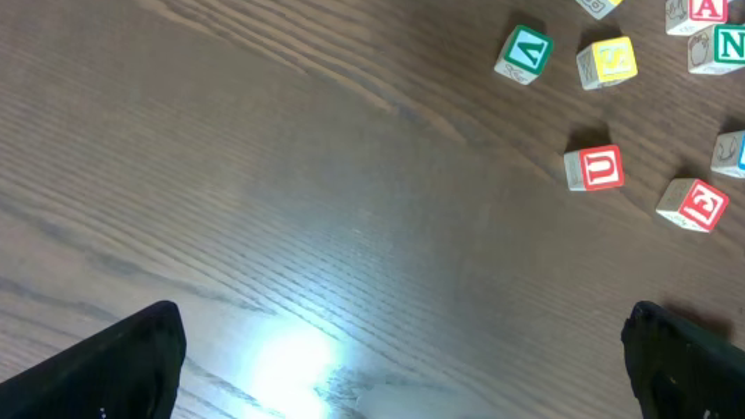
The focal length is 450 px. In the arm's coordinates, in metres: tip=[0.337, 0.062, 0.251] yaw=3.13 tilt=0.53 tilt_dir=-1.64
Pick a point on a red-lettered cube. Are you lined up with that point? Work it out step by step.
Red-lettered cube: at (698, 3)
Going straight down, the gripper lands at: (386, 235)
Offset right in the picture ~ 0.231 m
Offset up in the picture ~ 0.178 m
Picture right, in the arm's axes = (cos(yaw), sin(yaw)) = (cos(3.13), sin(3.13)) = (-1.000, 0.012)
Picture up, in the arm's axes = (-sin(yaw), cos(yaw)) = (-0.012, -1.000)
Move = offset right * picture right + offset up * picture up = 0.231 * (-1.000, 0.012) + 0.178 * (-0.012, -1.000) = (-0.233, -0.175) m
Target = tip + move = (0.337, 0.062) + (-0.233, -0.175) = (0.104, -0.113) m
Distance to move = sqrt((-0.233)**2 + (-0.175)**2) = 0.291 m
Lined up (within 0.02 m)? 0.291 >= 0.02, so no
